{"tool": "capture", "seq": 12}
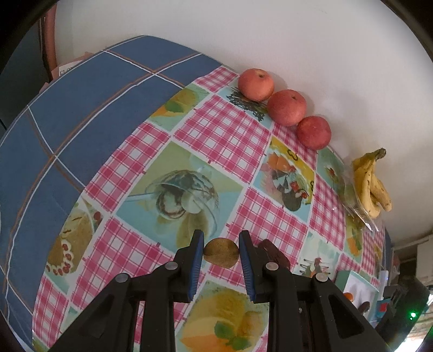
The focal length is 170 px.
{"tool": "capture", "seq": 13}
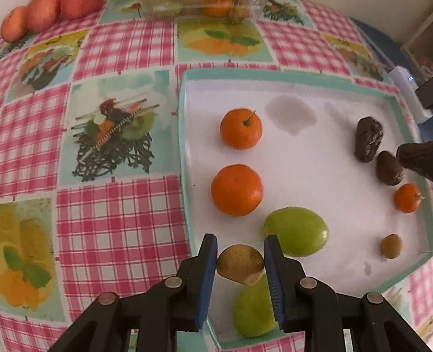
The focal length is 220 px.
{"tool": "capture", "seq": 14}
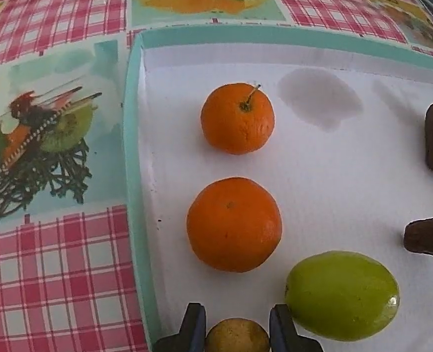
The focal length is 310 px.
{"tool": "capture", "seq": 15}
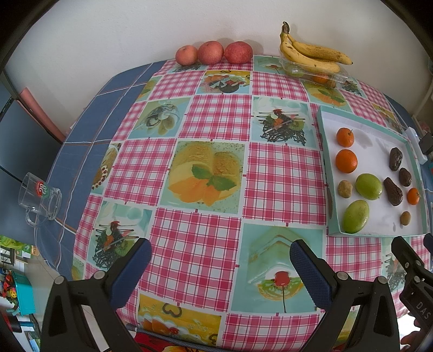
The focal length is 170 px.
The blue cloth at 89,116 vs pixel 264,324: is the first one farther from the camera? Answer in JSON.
{"estimate": true}
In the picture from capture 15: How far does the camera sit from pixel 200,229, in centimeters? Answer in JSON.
{"estimate_cm": 21.2}
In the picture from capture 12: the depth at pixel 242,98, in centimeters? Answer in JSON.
{"estimate_cm": 28.6}
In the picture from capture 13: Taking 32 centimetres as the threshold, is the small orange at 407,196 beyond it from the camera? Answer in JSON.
{"estimate": false}
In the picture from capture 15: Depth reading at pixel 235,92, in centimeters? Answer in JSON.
{"estimate_cm": 30.3}
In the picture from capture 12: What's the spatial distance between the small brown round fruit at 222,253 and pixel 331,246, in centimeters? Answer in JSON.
{"estimate_cm": 25.2}
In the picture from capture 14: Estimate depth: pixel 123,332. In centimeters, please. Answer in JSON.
{"estimate_cm": 12.0}
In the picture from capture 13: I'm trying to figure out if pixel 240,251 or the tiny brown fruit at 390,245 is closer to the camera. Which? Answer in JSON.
{"estimate": "pixel 240,251"}
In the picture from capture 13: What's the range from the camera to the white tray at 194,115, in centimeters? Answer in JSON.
{"estimate_cm": 20.3}
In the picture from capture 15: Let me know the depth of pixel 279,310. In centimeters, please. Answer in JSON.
{"estimate_cm": 15.5}
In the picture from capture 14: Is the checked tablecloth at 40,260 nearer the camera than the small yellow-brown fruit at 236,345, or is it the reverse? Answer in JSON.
{"estimate": "small yellow-brown fruit"}
